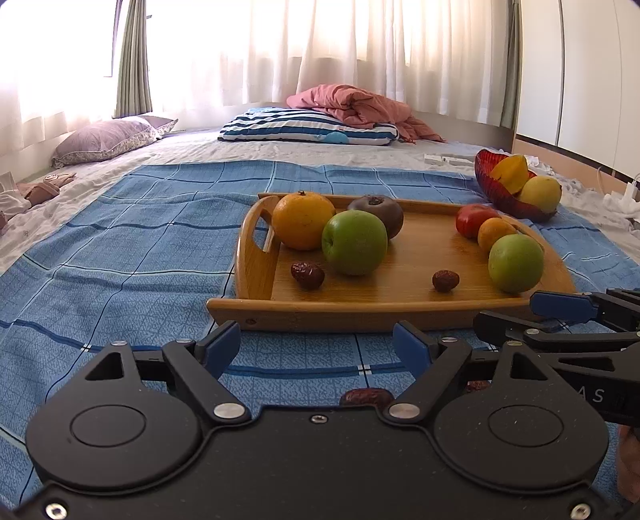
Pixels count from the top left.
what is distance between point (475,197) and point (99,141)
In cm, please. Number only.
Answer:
127.4
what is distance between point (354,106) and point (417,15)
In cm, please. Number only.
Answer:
94.0
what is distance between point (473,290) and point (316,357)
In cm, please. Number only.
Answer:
17.1
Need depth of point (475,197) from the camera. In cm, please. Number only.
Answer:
54.5
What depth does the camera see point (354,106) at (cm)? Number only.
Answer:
106.0
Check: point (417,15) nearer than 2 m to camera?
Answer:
yes
